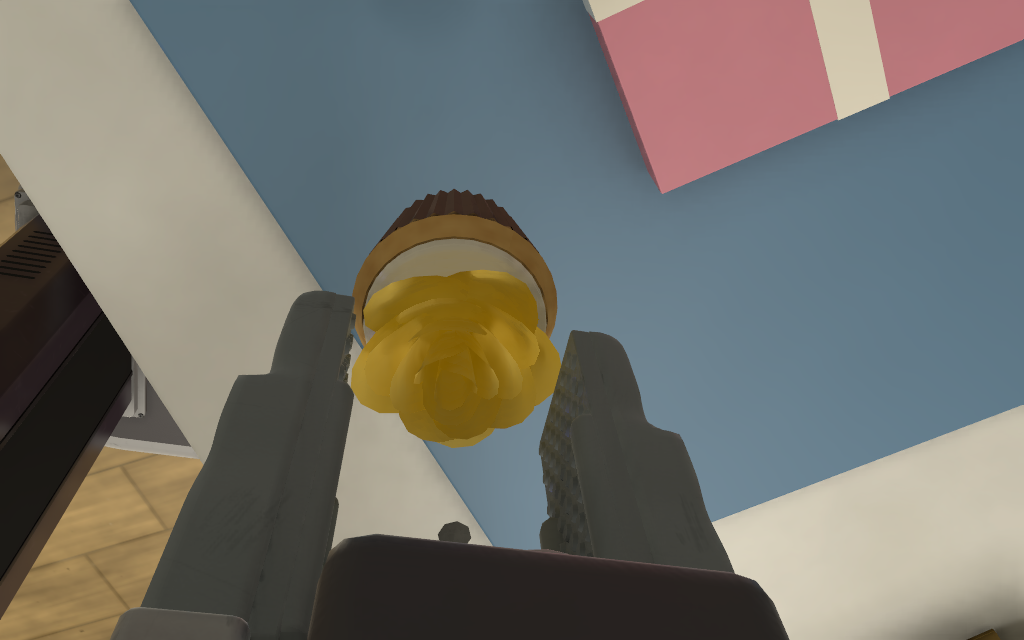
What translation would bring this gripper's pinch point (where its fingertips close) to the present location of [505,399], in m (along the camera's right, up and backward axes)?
(0.010, -0.005, -0.003)

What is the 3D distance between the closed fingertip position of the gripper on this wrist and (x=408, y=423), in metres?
0.013

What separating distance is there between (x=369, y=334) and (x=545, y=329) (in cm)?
3.5

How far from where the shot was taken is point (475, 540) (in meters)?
0.371

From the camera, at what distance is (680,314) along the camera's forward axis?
12.23 inches

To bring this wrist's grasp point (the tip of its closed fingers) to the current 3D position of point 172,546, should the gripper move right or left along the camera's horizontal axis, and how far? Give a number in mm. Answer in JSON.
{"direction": "left", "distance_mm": 26}

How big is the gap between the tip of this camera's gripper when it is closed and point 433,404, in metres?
0.008

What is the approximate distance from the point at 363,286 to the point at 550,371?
0.135 feet

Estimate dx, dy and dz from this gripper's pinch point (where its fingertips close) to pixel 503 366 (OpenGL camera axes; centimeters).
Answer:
(1.0, 0.2, 0.1)

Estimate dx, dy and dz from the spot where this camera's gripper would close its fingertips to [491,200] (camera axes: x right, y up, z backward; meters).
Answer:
(0.007, 0.038, -0.033)

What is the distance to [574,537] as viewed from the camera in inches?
5.02

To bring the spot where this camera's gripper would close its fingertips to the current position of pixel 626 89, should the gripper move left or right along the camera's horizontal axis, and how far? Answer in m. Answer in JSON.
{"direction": "right", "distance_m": 0.045}

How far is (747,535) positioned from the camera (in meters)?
0.380

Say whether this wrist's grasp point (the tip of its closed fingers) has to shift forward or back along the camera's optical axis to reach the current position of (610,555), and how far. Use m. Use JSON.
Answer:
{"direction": "back", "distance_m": 0.053}

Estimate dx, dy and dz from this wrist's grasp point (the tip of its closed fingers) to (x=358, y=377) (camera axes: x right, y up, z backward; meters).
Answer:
(-0.018, -0.001, 0.000)

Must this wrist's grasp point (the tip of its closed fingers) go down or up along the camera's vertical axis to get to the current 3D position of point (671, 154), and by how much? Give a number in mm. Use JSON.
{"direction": "up", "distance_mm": 62}

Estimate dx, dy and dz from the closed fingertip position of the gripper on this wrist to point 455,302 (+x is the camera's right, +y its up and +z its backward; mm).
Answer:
(1, 14, 1)

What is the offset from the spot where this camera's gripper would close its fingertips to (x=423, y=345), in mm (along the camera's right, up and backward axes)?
(-6, 5, -3)

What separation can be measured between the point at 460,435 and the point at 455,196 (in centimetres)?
5.6

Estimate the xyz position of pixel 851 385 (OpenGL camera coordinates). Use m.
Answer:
(0.136, -0.026, -0.332)
